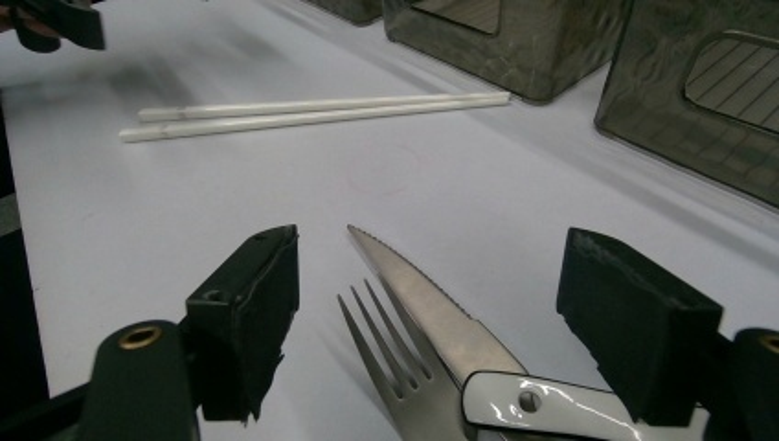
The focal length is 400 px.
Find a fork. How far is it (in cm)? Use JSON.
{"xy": [417, 390], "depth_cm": 13.2}
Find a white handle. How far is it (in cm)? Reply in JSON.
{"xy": [509, 399], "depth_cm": 11.7}
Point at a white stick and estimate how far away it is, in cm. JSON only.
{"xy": [223, 125], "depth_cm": 25.3}
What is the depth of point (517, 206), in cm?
18.2
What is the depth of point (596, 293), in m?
0.09
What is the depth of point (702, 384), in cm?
6.6
